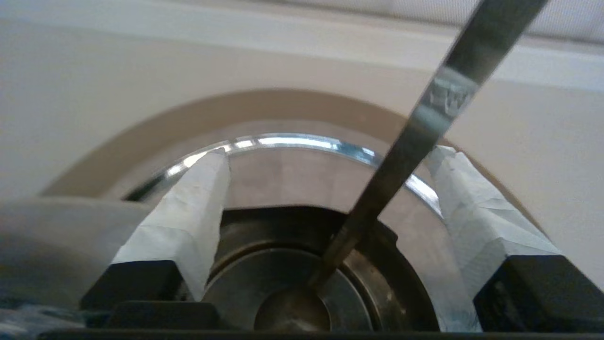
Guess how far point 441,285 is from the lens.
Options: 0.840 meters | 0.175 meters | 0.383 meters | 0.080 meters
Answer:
0.175 meters
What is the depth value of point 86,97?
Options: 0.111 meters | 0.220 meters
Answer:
0.220 meters
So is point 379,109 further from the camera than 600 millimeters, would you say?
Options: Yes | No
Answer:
No
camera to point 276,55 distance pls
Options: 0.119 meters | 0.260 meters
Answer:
0.260 meters
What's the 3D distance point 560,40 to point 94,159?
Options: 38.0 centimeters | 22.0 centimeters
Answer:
38.0 centimeters
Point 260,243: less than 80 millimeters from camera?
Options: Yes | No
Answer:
No
